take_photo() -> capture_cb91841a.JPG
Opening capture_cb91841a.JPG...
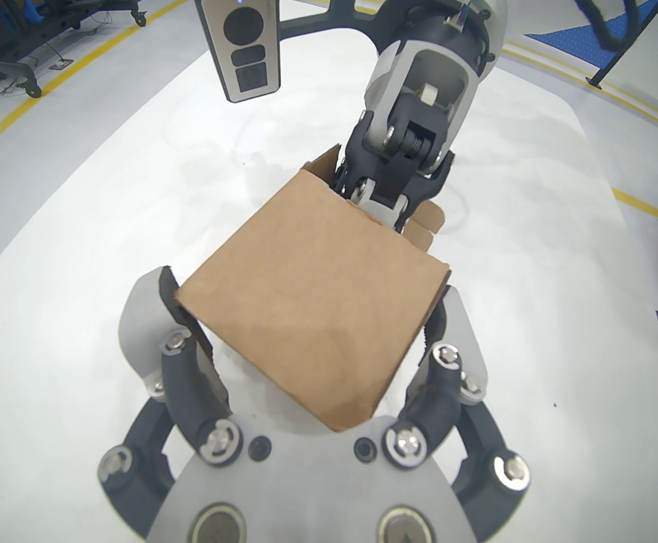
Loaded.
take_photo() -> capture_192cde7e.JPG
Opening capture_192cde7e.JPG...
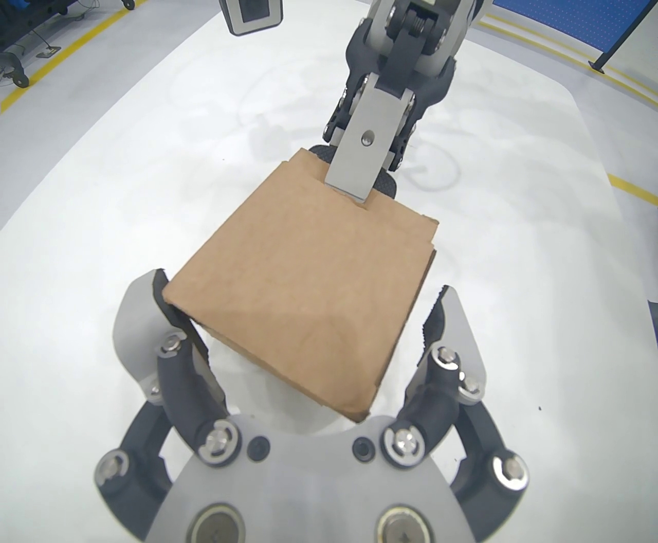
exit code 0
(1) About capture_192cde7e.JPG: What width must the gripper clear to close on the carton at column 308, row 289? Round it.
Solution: About 9 cm.
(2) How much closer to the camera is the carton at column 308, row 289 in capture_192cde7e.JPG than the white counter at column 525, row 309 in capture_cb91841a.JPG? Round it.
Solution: 10 cm.
